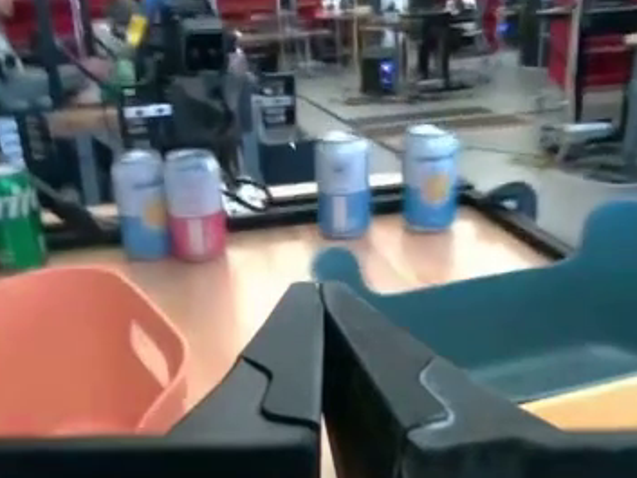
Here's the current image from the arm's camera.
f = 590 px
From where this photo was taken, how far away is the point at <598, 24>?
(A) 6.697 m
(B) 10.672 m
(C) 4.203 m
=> C
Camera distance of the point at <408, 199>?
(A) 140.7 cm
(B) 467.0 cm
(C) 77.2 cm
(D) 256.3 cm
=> C
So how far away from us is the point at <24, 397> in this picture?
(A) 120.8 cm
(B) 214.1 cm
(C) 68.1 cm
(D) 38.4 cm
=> D
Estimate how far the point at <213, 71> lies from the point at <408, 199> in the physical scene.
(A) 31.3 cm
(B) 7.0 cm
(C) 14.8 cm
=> A
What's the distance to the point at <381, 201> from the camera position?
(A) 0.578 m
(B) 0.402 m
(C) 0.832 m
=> C
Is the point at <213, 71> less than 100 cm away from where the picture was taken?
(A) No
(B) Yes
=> B
